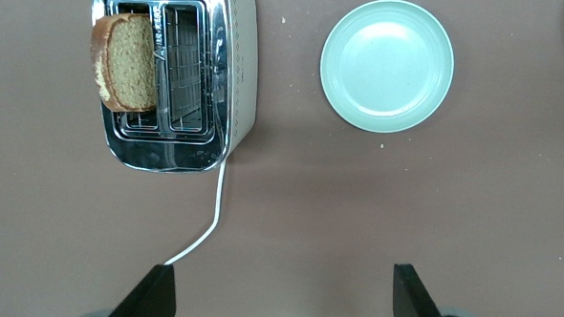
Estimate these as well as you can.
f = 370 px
### lateral/vertical alignment correction for the bread slice at pixel (121, 37)
Give it in centimetres.
18.3 cm to the left and 14.0 cm up

### lateral/vertical alignment correction for the toaster at pixel (201, 9)
Give it in centimetres.
10.5 cm to the left and 17.2 cm up

### Can you tell how far the toaster at pixel (201, 9) is from the camera? Give it in centimetres.
39.2 cm

### How far must I push the gripper forward so the fingertips line up with the bread slice at pixel (121, 37)? Give it in centimetres.
22.7 cm

